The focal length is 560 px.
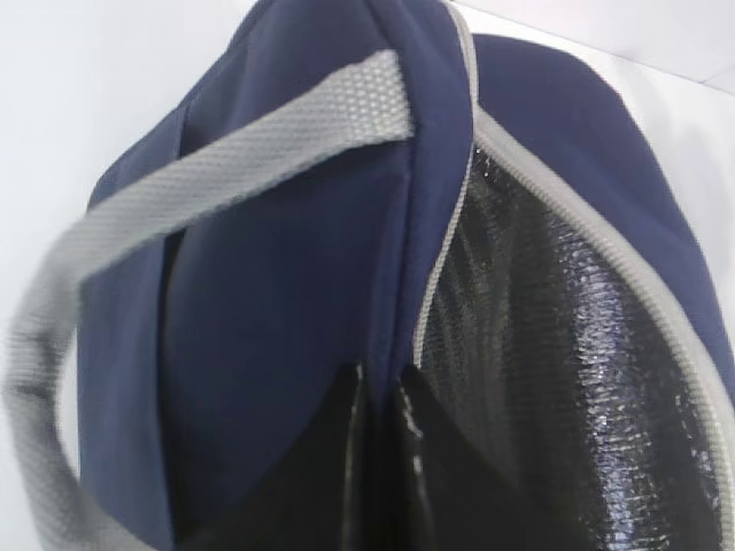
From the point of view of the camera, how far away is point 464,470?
0.257 feet

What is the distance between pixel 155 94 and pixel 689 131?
1.831 ft

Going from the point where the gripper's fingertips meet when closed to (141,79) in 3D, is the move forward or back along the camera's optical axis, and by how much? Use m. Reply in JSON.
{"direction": "forward", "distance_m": 0.190}

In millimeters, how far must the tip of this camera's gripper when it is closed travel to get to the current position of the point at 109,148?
227

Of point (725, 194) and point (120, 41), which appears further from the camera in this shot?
point (725, 194)

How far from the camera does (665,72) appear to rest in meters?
0.62

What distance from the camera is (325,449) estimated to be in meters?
0.08

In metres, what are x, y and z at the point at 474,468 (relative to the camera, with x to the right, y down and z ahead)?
(0.015, 0.029, 0.079)

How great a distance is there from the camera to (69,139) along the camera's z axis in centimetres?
27.6

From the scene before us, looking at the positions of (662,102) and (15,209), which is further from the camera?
(662,102)

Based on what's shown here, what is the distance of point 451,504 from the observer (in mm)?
70

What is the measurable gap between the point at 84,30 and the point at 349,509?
1.033ft

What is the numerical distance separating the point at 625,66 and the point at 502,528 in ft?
2.02

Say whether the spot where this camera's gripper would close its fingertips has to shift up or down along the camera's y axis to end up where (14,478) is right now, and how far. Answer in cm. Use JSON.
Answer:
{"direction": "down", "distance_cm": 5.5}

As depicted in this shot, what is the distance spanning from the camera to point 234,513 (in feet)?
0.22

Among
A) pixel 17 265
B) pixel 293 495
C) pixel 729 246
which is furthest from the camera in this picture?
pixel 729 246

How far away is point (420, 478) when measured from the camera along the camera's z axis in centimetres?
7.6

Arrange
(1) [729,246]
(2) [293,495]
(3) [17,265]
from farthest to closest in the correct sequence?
(1) [729,246] > (3) [17,265] > (2) [293,495]

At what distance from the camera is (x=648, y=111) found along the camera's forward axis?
583 mm

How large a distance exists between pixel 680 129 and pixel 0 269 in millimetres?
627

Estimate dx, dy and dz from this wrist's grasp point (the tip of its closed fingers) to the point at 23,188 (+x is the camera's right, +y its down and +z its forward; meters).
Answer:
(-0.156, -0.062, 0.134)

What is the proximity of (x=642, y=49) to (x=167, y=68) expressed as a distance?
469mm

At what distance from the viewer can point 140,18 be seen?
322 millimetres

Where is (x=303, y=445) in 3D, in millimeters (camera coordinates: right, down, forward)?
(-9, 28, 84)

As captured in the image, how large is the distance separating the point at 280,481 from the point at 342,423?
17 mm

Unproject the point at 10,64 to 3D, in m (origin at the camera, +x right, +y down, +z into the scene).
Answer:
(-0.173, -0.093, 0.276)

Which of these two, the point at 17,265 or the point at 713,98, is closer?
the point at 17,265
